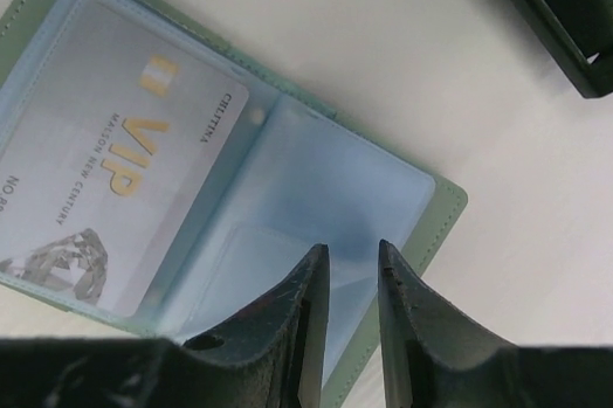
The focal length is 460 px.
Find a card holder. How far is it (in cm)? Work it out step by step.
Location: (296, 179)
Edges: (103, 321), (261, 67)
Size in the image = √((261 - 103)² + (321 - 67)²) = 299 px
True size ≈ 10.2 cm
Distance from the camera = focal length × true size / size in the image = 460 × 10.2 / 299 = 15.7 cm
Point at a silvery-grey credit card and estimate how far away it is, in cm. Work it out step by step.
Location: (129, 108)
Edges: (26, 280), (163, 22)
Size in the image = √((163 - 26)² + (280 - 22)²) = 292 px
True size ≈ 9.4 cm
Distance from the camera = focal length × true size / size in the image = 460 × 9.4 / 292 = 14.8 cm
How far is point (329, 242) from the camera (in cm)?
16.5
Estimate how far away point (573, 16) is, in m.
0.154
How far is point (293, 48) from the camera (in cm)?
16.3
